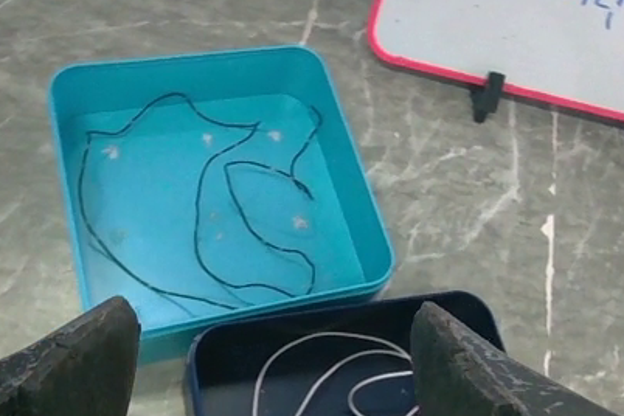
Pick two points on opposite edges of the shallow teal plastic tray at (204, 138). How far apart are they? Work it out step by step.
True size ≈ 19.5 cm
Opposite edges: (67, 221), (362, 169)
Size in pixels = √((362 - 67)² + (221 - 169)²) = 300 px
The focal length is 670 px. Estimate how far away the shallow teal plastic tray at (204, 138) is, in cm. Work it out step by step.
Distance = focal length × true size / size in pixels = 670 × 19.5 / 300 = 43.5 cm
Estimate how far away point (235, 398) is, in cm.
40.5
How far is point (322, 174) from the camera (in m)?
0.490
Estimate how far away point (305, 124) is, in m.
0.505
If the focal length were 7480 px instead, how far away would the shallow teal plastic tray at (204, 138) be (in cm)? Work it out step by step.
Distance = focal length × true size / size in pixels = 7480 × 19.5 / 300 = 486.2 cm
